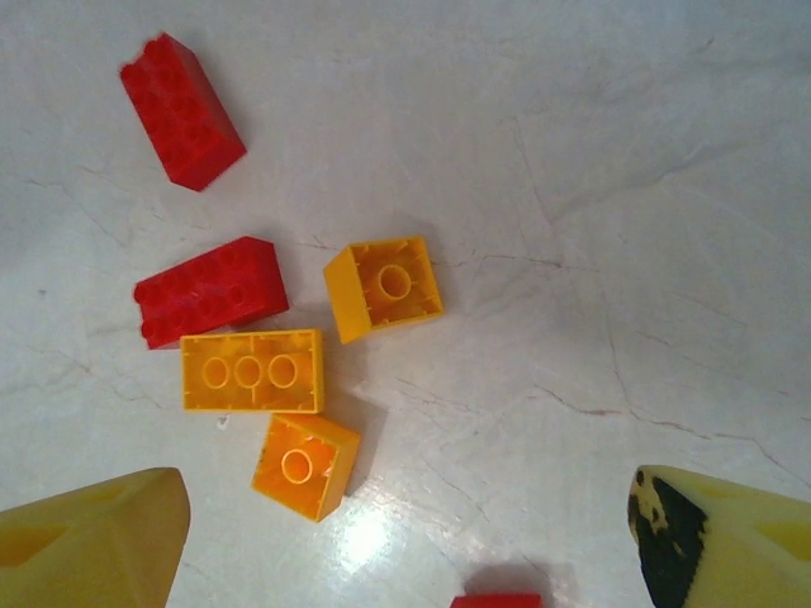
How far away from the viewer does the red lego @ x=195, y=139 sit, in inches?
8.4 in

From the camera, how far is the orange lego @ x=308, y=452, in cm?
18.9 cm

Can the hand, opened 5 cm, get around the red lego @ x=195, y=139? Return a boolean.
true

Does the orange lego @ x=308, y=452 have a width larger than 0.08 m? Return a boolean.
false

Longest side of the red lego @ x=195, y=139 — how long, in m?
0.067 m

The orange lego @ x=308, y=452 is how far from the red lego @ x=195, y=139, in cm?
14.1 cm

